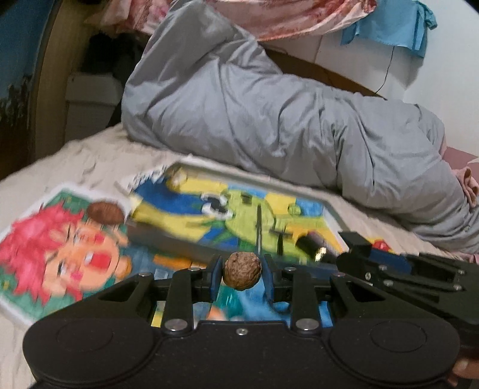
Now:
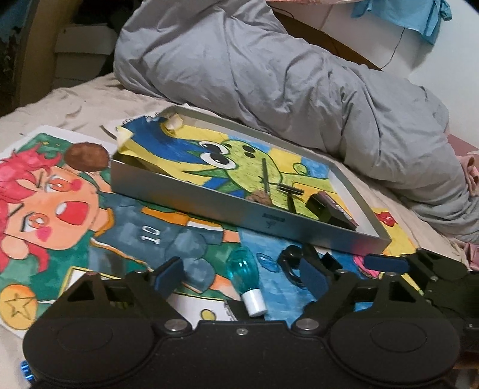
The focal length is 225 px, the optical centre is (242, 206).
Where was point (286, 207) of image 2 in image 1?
[275, 249]
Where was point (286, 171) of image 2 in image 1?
[281, 214]
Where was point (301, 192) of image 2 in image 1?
[291, 233]
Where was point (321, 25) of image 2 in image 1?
[314, 58]
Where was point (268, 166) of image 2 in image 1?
[263, 211]
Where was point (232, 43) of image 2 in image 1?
[228, 91]
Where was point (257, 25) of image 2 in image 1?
[251, 68]
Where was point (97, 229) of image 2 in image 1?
[119, 274]
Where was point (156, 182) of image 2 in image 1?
[163, 237]
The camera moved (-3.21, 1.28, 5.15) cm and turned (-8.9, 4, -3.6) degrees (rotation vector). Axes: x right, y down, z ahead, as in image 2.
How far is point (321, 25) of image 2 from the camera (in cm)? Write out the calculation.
Same point in image 1: (314, 58)
Lens distortion: too large to triangulate
Depth by eye ~ 94.2 cm
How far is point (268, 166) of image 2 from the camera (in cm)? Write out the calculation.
Same point in image 1: (263, 211)
Lens distortion: small
Corrected for the turn = (263, 211) rotated by (8.9, -4, 3.6) degrees = (248, 177)
Shift in x = 248 - 268 = -20 px
Pixels from centre = 248 - 242 = 6 px
Depth = (focal length * move right - pixels from centre * move ahead) / shift = (225 * (-3.21) - 6 * 5.15) / (-20) = (-722.25 - 30.9) / (-20) = -753.15 / (-20) = 37.7 cm
